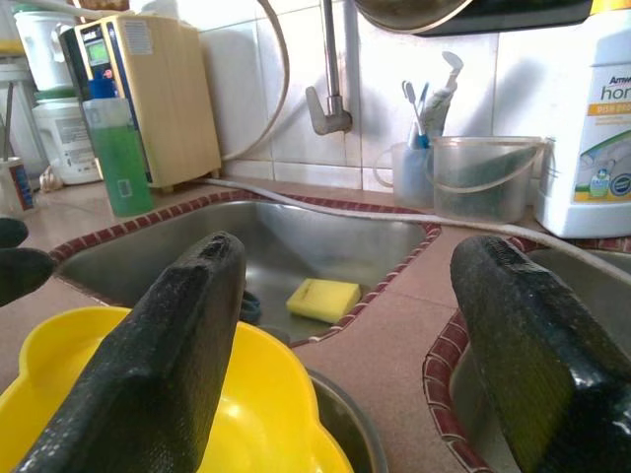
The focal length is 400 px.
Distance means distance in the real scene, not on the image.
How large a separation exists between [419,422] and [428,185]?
35.2 centimetres

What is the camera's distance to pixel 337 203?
585 mm

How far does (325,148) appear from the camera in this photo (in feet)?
2.145

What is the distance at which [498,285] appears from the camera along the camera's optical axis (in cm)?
7.8

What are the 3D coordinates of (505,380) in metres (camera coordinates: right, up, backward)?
(0.036, -0.028, -0.074)

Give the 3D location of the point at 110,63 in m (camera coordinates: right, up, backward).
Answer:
(-0.323, 0.268, -0.625)

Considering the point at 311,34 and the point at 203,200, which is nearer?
the point at 311,34

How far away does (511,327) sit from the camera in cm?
7.2

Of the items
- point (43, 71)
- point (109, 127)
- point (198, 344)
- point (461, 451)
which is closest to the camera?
point (198, 344)

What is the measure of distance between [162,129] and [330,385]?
1.924 feet

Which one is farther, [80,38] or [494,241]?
[80,38]

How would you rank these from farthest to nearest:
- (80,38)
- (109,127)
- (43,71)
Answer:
(43,71) → (80,38) → (109,127)

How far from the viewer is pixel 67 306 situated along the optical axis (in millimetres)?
348

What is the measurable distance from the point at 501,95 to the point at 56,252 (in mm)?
580

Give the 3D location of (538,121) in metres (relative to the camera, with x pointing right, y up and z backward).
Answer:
(0.264, 0.130, -0.463)

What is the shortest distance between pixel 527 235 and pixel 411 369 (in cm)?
23.9

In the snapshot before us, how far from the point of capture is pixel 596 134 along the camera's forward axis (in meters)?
0.352

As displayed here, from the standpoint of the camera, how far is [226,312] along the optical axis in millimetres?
84

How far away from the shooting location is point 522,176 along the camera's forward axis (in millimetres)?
403

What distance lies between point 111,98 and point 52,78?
1.110ft

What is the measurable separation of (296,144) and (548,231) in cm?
41.8

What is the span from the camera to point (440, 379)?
23.4 cm
